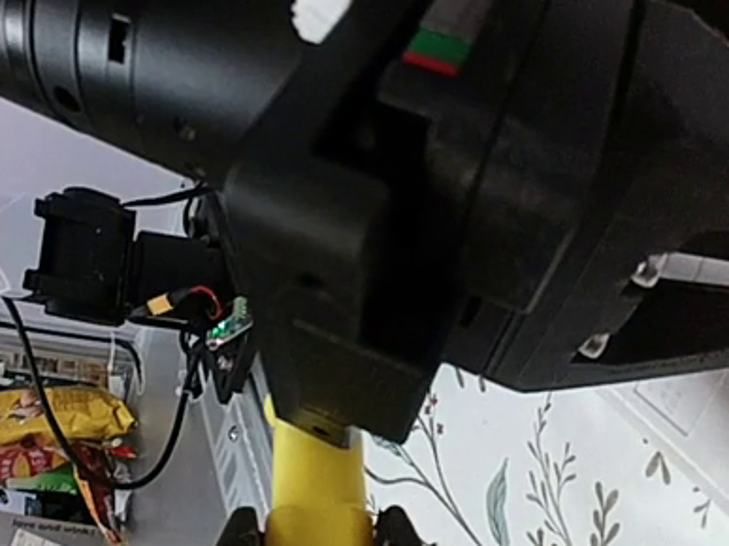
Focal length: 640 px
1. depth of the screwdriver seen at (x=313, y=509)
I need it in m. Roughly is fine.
0.09 meters
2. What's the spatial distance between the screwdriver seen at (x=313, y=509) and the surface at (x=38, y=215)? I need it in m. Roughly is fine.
0.34 meters
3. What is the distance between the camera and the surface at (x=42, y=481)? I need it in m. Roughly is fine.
0.75 meters
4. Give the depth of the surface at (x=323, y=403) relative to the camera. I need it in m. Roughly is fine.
0.08 meters
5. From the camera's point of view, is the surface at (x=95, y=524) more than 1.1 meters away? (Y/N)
N
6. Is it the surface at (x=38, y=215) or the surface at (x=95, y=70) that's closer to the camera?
The surface at (x=95, y=70)
